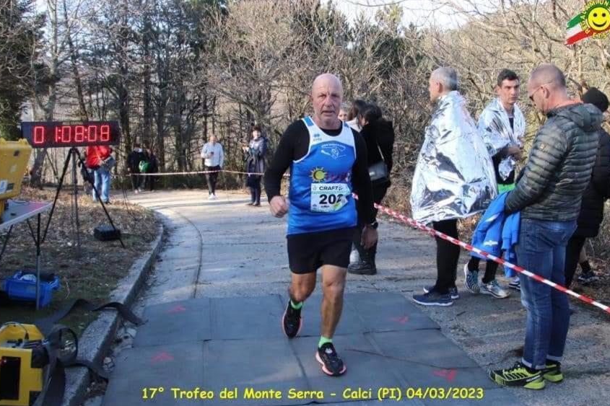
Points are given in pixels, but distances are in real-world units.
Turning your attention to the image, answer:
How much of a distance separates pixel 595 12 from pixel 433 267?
11.5 ft

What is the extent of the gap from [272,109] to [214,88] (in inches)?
108

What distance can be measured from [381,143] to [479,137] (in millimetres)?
1202

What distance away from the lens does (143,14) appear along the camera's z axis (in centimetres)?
2553

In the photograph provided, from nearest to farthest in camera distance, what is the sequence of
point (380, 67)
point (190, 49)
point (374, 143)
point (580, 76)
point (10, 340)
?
point (10, 340)
point (374, 143)
point (580, 76)
point (380, 67)
point (190, 49)

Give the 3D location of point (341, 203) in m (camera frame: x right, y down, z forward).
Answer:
(0.24, 0.00, 4.01)

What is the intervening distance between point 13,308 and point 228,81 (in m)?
18.9

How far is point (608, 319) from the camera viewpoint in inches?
198

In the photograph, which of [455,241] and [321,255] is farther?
[455,241]

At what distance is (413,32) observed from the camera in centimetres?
1181

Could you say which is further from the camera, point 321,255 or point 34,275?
point 34,275

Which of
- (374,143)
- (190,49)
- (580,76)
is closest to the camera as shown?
(374,143)

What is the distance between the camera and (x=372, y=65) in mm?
19729

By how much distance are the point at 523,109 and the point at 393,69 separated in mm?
8818

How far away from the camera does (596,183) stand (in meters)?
5.09

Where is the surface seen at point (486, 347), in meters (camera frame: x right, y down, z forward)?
(1.37, 1.09, 4.50)

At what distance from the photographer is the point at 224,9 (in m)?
27.6

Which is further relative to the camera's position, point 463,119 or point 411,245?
point 411,245

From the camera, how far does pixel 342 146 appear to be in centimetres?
397

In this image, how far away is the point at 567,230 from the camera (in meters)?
3.72

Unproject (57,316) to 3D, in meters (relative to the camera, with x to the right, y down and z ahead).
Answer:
(-1.95, 0.90, 4.75)

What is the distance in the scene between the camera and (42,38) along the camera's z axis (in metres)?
20.4

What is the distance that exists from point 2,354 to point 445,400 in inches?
103
